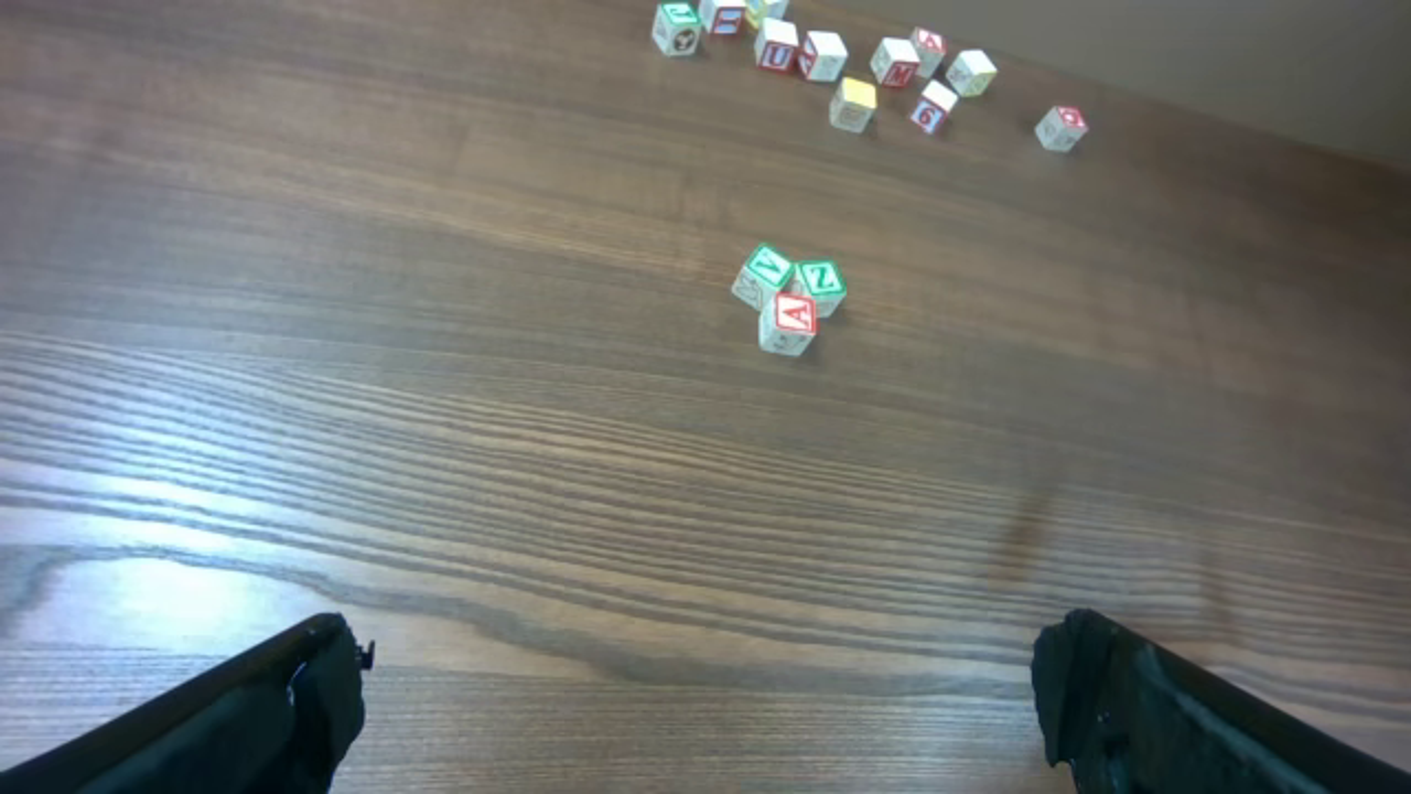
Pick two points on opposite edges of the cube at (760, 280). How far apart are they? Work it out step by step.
True size ≈ 4.0 cm
Edges: (746, 300), (780, 254)
Apparent size = sqrt((780 - 746)^2 + (300 - 254)^2) = 57 px
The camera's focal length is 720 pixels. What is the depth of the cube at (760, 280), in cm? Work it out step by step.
Depth = focal length * true size / apparent size = 720 * 4.0 / 57 = 50.5 cm
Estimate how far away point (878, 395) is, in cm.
50.7
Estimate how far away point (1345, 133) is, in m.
0.847
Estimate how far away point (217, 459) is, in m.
0.374
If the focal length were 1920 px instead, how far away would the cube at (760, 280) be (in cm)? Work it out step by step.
Depth = focal length * true size / apparent size = 1920 * 4.0 / 57 = 134.7 cm
